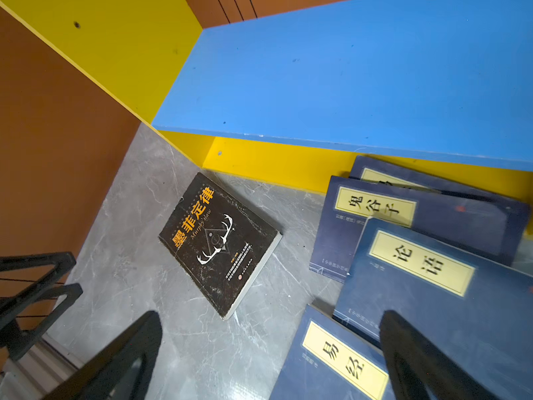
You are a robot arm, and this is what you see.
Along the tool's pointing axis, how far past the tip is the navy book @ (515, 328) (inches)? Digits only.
2.6
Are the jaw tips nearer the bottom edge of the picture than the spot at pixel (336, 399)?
No
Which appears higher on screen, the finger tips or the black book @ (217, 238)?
The black book @ (217, 238)
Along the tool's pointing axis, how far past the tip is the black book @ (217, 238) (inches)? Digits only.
9.9
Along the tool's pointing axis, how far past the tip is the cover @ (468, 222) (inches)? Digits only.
5.4
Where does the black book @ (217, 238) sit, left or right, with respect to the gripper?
left
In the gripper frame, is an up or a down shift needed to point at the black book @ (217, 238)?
down
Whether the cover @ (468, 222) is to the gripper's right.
Yes
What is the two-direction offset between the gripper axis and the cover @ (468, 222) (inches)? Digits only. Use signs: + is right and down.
8.5, 1.8
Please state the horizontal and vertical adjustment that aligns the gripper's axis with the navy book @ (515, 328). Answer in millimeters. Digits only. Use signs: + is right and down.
223, 104
